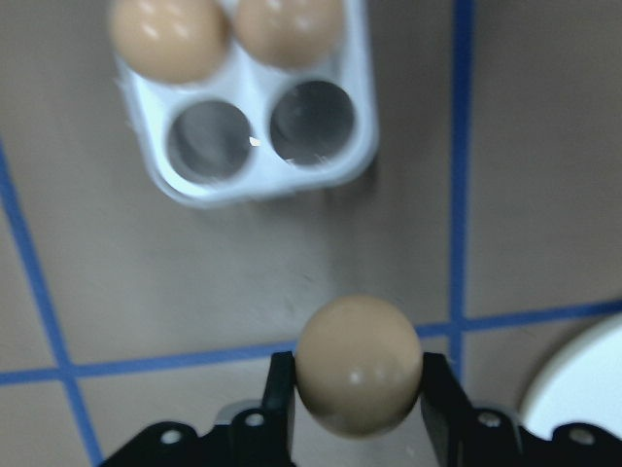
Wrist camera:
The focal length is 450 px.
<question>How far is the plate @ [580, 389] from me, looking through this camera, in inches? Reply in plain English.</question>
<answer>The photo places the plate @ [580, 389] at a depth of 12.1 inches.</answer>
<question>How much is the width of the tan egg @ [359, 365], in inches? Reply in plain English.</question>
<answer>To fit around the tan egg @ [359, 365], the fingers should spread 1.5 inches.</answer>
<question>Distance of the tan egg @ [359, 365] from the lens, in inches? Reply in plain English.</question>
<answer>Relative to the camera, the tan egg @ [359, 365] sits at a depth of 5.1 inches.</answer>
